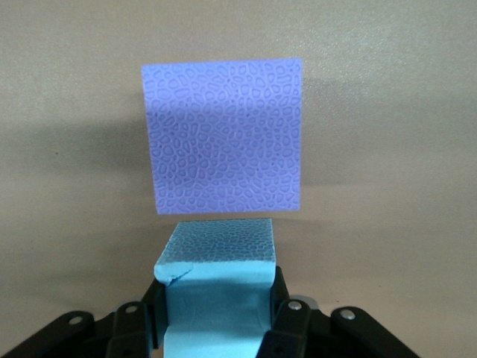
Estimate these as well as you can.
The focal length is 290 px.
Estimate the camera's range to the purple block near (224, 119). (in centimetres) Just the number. 10.9
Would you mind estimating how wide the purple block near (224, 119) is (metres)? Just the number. 0.058
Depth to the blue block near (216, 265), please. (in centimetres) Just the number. 13.5
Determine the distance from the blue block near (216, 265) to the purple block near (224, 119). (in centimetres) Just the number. 6.8
